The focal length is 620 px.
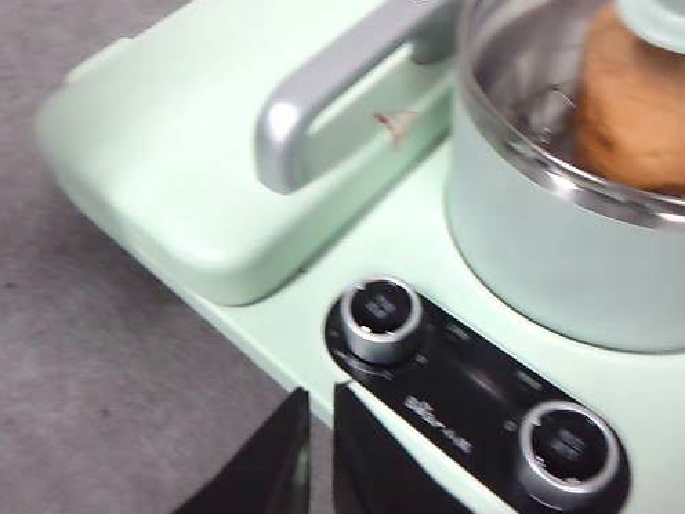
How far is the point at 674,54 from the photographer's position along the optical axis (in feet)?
0.80

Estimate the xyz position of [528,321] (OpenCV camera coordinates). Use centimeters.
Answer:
(8.0, 2.8, 27.4)

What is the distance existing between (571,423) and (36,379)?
0.879 ft

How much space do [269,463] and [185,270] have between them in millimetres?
196

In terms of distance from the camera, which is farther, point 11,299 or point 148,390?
point 11,299

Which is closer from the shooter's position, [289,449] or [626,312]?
[289,449]

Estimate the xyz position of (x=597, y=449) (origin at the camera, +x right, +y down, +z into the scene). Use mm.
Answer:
(89, 67, 222)

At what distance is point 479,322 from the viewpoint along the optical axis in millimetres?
275

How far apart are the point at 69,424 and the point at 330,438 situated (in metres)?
0.14

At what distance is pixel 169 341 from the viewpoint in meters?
0.34

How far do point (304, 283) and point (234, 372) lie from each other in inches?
2.87

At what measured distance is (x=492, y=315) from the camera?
0.28 m

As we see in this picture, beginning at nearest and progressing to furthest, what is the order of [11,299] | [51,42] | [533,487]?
[533,487] → [11,299] → [51,42]

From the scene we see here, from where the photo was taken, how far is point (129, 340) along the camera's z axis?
1.123ft

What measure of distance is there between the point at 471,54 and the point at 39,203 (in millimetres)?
299

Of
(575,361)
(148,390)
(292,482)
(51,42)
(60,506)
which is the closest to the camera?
(292,482)

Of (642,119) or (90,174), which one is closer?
(642,119)

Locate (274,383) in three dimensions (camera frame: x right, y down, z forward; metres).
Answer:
(-0.036, 0.066, 0.322)

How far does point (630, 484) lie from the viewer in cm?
23.2

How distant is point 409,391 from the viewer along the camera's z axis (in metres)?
0.26

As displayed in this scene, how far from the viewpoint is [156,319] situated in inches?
13.75

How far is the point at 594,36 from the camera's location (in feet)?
0.87

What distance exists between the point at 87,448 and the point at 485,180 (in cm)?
23.1
